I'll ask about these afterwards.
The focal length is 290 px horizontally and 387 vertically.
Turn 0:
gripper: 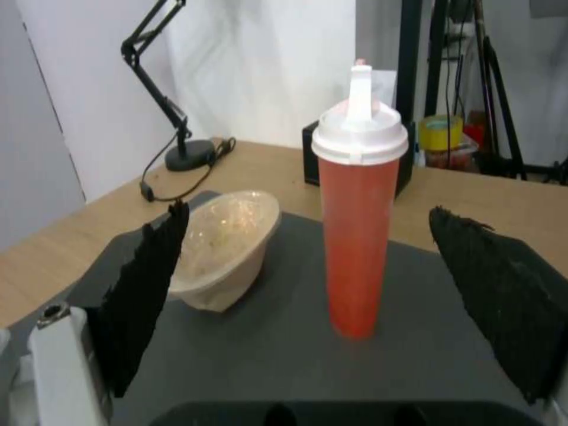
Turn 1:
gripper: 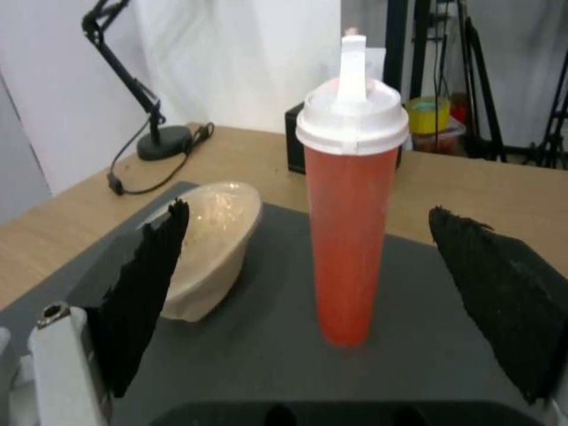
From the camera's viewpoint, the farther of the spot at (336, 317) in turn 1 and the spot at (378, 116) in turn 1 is the spot at (336, 317) in turn 1.
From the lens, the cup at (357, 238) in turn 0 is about 270 mm away.
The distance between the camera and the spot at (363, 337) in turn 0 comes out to 332 mm.
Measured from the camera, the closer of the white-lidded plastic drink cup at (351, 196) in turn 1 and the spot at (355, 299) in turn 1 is the white-lidded plastic drink cup at (351, 196) in turn 1.
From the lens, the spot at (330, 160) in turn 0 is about 250 mm away.
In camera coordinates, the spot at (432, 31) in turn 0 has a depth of 1129 mm.
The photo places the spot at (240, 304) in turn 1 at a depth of 351 mm.
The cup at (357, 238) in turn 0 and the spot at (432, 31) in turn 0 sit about 1147 mm from each other.
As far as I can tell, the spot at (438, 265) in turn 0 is 413 mm from the camera.
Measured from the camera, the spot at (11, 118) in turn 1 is 876 mm away.
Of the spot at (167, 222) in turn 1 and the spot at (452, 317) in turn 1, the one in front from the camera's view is the spot at (167, 222) in turn 1.
